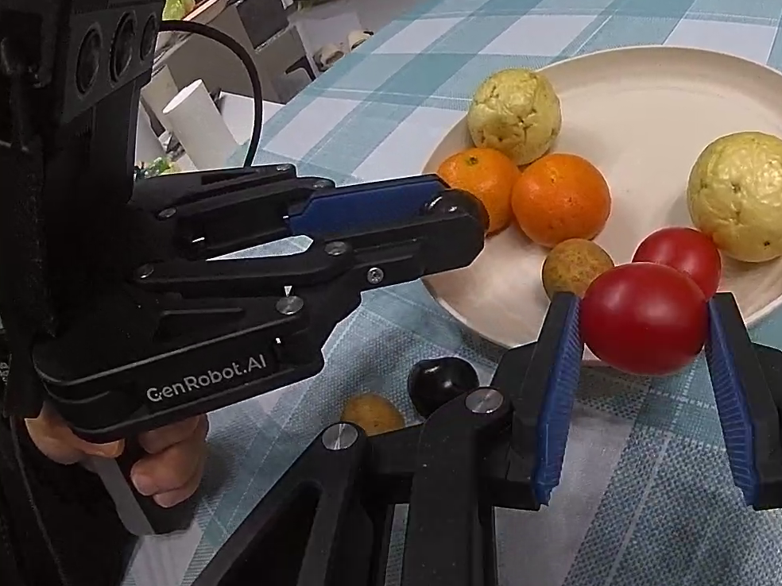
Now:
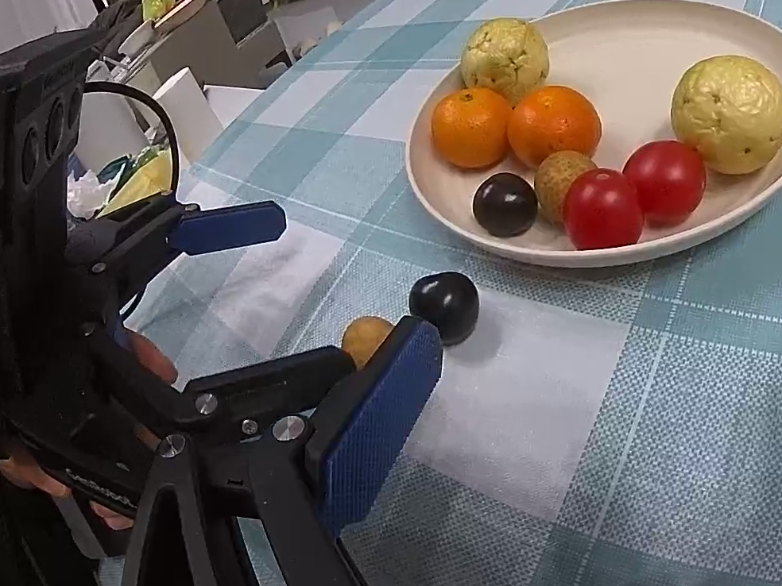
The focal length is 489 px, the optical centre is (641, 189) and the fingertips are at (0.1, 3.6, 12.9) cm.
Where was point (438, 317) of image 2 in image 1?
[438, 398]
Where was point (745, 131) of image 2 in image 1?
[765, 224]
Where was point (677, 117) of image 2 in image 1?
[693, 201]
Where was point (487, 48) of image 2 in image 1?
[494, 105]
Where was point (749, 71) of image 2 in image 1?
[772, 156]
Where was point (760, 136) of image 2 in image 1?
[781, 230]
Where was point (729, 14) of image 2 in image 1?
[753, 69]
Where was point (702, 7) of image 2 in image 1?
[724, 59]
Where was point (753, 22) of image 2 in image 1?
[778, 79]
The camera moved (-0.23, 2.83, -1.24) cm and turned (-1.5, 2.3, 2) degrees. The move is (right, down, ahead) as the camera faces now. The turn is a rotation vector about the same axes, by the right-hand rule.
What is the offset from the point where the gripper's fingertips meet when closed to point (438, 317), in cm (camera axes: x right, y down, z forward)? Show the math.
Same point in image 1: (438, 398)
Lens distortion: too large to triangulate
Estimated depth ~ 16.0 cm
Right of the camera ~ -7.3 cm
Down from the camera ~ 4.6 cm
Offset = (right, down, depth) - fingertips = (-7.3, 4.6, 16.0) - (0.1, 3.6, 12.9) = (-7.4, 1.0, 3.1) cm
Between the fingers? no
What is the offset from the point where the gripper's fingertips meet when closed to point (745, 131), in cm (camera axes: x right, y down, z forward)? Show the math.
Same point in image 1: (765, 224)
Lens distortion: small
With the camera's turn undone = (765, 224) rotated by (1.5, -2.3, -2) degrees = (745, 207)
Disparity in y = 207 - 131 = 76 px
Pixels from centre = 207 - 189 = 18 px
Depth = (focal length * move down - pixels from centre * move ahead) / disparity = (489 * 2.83 - 18 * (-1.24)) / 76 = (1383.87 - (-22.32)) / 76 = 1406.19 / 76 = 18.5 cm
Right of the camera = (x - centre x) * depth / focal length = (745 - 641) * 18.5 / 489 = 3.9 cm
Down from the camera = (y - centre y) * depth / focal length = (131 - 189) * 18.5 / 489 = -2.2 cm
Offset = (right, down, depth) - fingertips = (3.9, -2.2, 18.5) - (0.1, 3.6, 12.9) = (3.8, -5.8, 5.6) cm
Between the fingers? no
